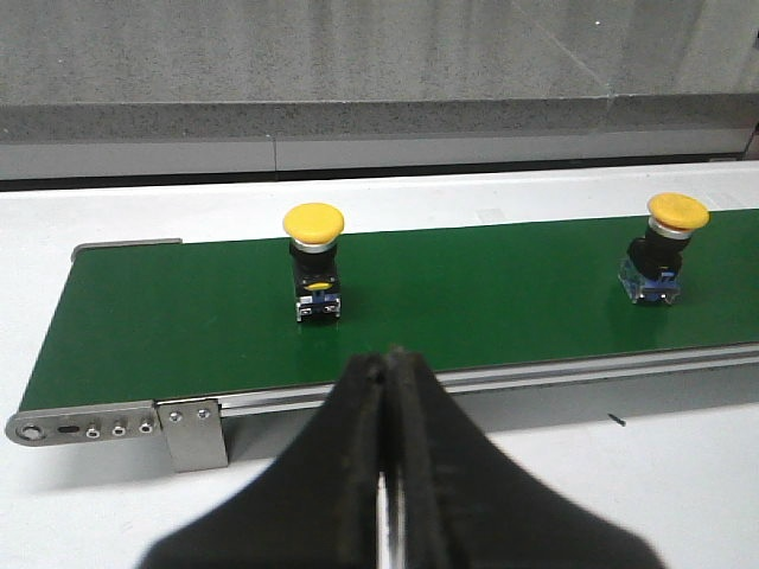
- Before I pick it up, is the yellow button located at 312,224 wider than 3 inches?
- no
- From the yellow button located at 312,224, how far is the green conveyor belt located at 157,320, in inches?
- around 5.0 inches
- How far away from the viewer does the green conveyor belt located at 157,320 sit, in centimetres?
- around 38.6 centimetres
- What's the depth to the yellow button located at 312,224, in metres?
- around 0.353 metres
